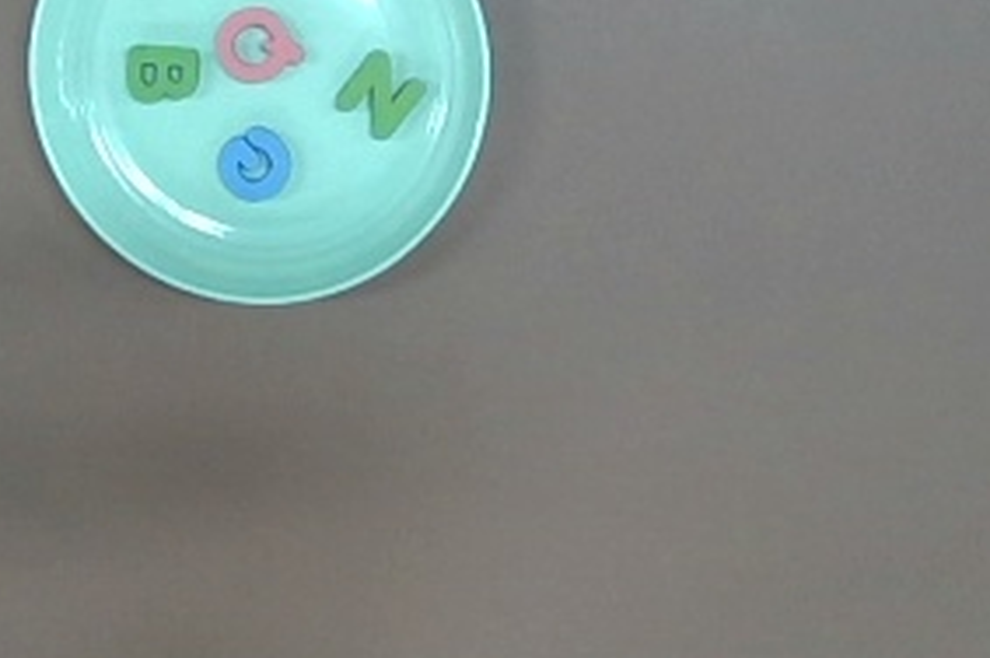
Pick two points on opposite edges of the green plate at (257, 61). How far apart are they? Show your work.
True size ≈ 19.8 cm
Edge pixels: (29, 71), (488, 71)
Apparent size = 488 - 29 = 459 px
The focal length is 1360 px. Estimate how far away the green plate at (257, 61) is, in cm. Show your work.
Depth = focal length · true size / apparent size = 1360 · 19.8 / 459 = 58.7 cm
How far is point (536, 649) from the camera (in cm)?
66.7
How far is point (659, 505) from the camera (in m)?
0.651
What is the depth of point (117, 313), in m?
0.631
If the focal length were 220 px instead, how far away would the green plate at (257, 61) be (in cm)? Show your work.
Depth = focal length · true size / apparent size = 220 · 19.8 / 459 = 9.5 cm
